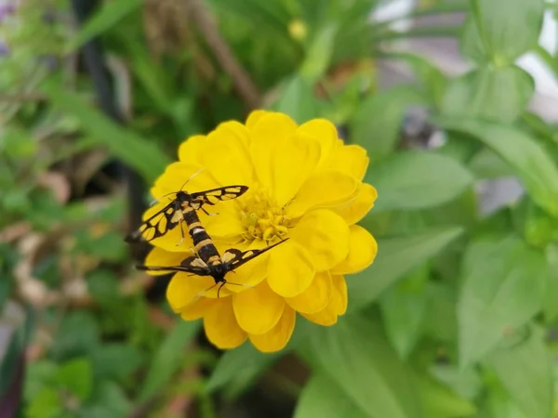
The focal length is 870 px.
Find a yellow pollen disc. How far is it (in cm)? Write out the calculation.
Pixel: (263, 218)
Endpoints: (245, 199), (282, 238)
Apparent span = sqrt((282 - 245)^2 + (238 - 199)^2) = 54 px
Physical span ≈ 1.4 cm
Depth = focal length * physical span / apparent span = 870 * 1.4 / 54 = 22.6 cm
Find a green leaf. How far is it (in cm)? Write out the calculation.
Pixel: (497, 293)
Endpoints: (462, 366), (522, 241)
Apparent span = sqrt((522 - 462)^2 + (366 - 241)^2) = 139 px
Physical span ≈ 4.3 cm
Depth = focal length * physical span / apparent span = 870 * 4.3 / 139 = 26.9 cm
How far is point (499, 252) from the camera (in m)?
0.278
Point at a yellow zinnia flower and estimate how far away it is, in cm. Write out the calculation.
Pixel: (270, 215)
Endpoints: (238, 345), (296, 124)
Apparent span = sqrt((296 - 238)^2 + (345 - 124)^2) = 228 px
Physical span ≈ 5.7 cm
Depth = focal length * physical span / apparent span = 870 * 5.7 / 228 = 21.8 cm
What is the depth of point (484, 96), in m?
0.288
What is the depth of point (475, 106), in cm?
29.2
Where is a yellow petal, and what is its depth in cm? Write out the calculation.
Pixel: (269, 143)
Endpoints: (259, 181), (276, 112)
Apparent span = sqrt((276 - 259)^2 + (181 - 112)^2) = 71 px
Physical span ≈ 1.8 cm
Depth = focal length * physical span / apparent span = 870 * 1.8 / 71 = 22.1 cm
